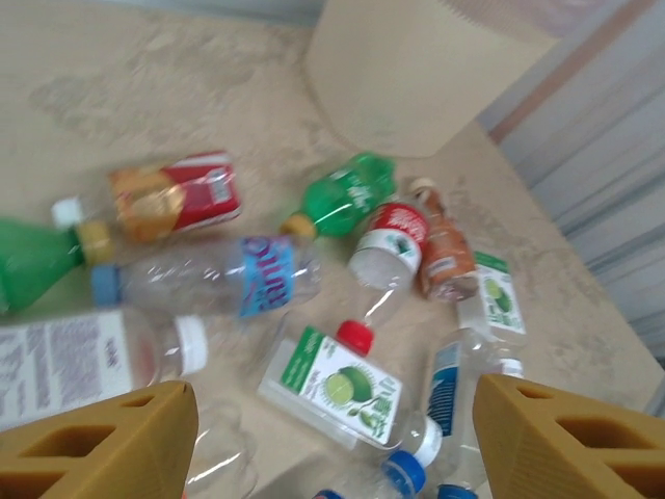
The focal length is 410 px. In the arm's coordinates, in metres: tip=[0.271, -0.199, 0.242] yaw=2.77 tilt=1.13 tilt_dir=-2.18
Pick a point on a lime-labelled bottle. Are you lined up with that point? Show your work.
Lime-labelled bottle: at (338, 387)
Spot straight below the gripper: (171, 482)
Offset right in the image ≈ 0.101 m
Offset up in the image ≈ 0.064 m
Image right, in the arm's axes = (cos(yaw), sin(yaw)) = (cos(2.77), sin(2.77)) = (-0.932, 0.363)
Image up, in the arm's axes = (-sin(yaw), cos(yaw)) = (-0.363, -0.932)
Move = offset right × image right + offset up × image up = 0.101 × (-0.932, 0.363) + 0.064 × (-0.363, -0.932) = (-0.117, -0.023) m
Goal = tip + move = (0.271, -0.199) + (-0.117, -0.023) = (0.154, -0.222) m
Length of the move = √((-0.117)² + (-0.023)²) = 0.119 m
Lined up (within 0.02 m)? 0.119 ≥ 0.02, so no
